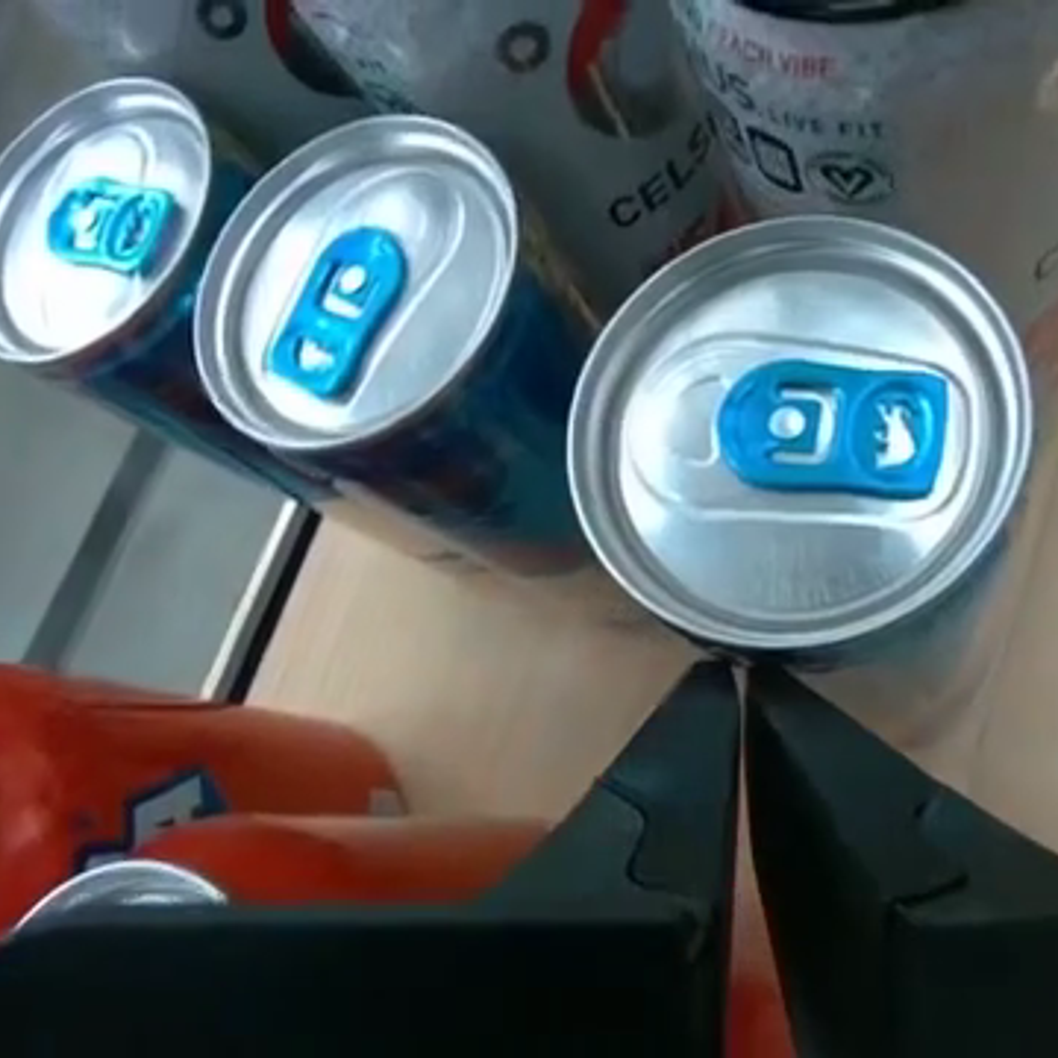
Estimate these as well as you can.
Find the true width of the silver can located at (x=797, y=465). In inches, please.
2.0

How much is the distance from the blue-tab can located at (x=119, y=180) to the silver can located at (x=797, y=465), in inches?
4.9

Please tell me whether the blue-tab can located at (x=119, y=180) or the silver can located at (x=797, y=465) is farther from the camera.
blue-tab can

